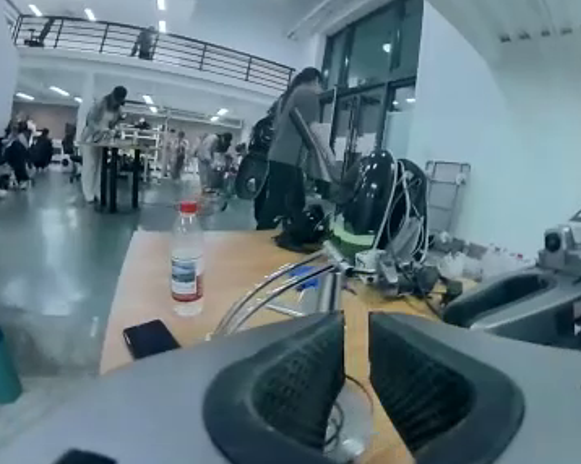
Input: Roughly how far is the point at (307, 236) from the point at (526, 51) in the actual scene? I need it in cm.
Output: 312.3 cm
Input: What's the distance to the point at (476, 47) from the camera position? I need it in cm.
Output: 159.7 cm
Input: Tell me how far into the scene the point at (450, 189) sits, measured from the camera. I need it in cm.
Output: 250.4 cm
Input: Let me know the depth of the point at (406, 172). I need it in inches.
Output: 30.7 in
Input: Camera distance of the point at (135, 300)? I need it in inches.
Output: 20.6 in
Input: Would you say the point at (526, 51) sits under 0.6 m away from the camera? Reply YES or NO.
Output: NO
